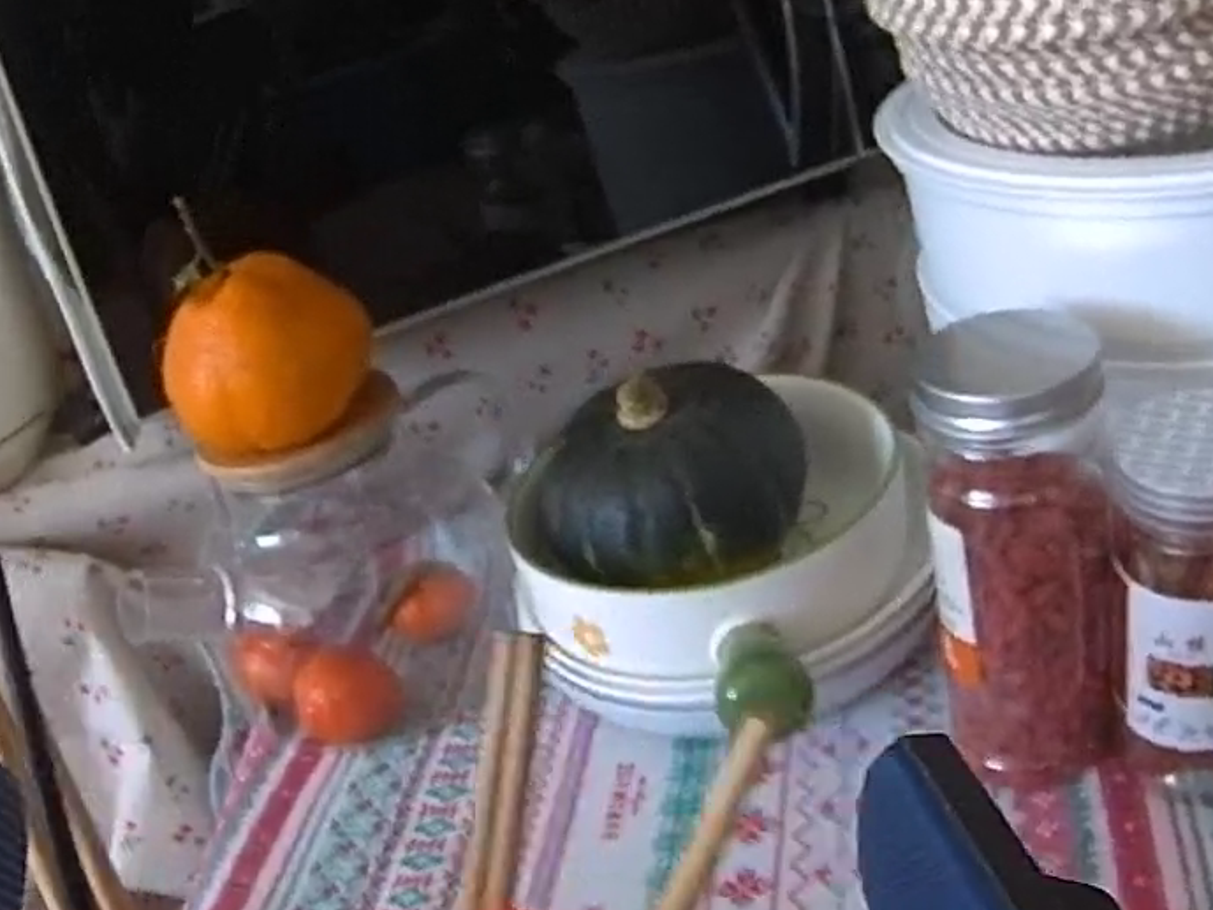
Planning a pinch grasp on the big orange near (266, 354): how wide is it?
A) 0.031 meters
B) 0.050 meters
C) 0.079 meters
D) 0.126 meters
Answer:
C)
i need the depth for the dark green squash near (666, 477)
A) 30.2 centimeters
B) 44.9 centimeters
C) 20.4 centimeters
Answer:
B)
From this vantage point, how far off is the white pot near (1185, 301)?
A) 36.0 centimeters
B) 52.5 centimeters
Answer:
A)
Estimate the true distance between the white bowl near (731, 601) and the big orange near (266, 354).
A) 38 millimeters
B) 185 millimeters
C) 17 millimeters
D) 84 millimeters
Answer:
B)
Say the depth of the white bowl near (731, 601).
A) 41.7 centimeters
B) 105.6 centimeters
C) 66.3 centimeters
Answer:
A)
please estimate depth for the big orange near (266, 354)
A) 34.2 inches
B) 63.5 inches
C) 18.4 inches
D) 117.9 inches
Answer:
C)
